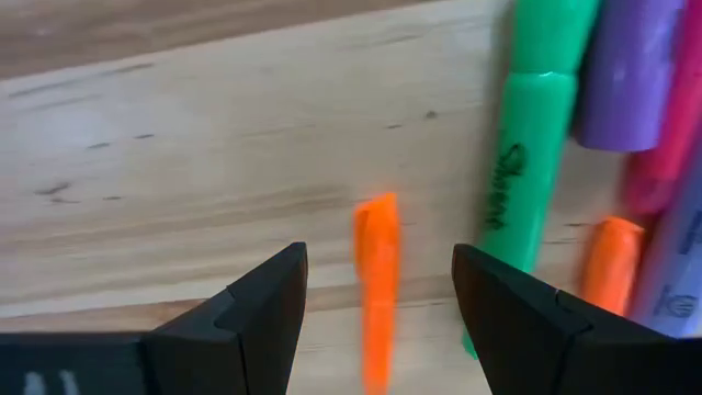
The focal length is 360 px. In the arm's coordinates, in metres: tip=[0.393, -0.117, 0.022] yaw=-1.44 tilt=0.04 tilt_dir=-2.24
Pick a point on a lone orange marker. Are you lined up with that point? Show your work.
Lone orange marker: at (376, 279)
Where the gripper would land: (385, 255)
Error right in the picture ≈ -0.003 m
Error up in the picture ≈ -0.009 m
Picture right, in the arm's axes = (cos(yaw), sin(yaw)) = (cos(-1.44), sin(-1.44)) = (0.130, -0.991)
Picture up, in the arm's axes = (-sin(yaw), cos(yaw)) = (0.991, 0.130)
Move = error right * picture right + error up * picture up = -0.003 * (0.130, -0.991) + (-0.009) * (0.991, 0.130) = (-0.009, 0.002) m
Goal = tip + move = (0.393, -0.117) + (-0.009, 0.002) = (0.384, -0.115) m
Length of the move = sqrt((-0.009)^2 + 0.002^2) = 0.009 m
Lined up (within 0.02 m)? 0.009 < 0.02, so yes
